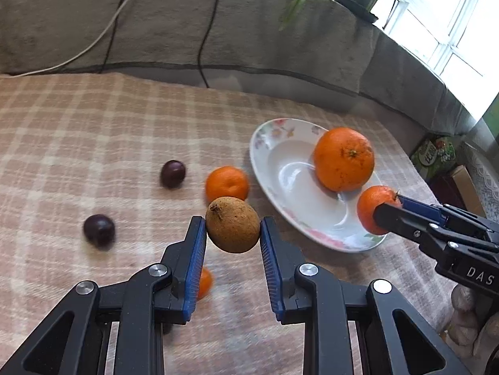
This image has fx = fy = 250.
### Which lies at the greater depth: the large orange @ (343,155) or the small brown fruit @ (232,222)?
The large orange

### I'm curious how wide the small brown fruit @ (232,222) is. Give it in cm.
2.6 centimeters

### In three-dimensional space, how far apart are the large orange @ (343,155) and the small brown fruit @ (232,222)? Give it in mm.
172 millimeters

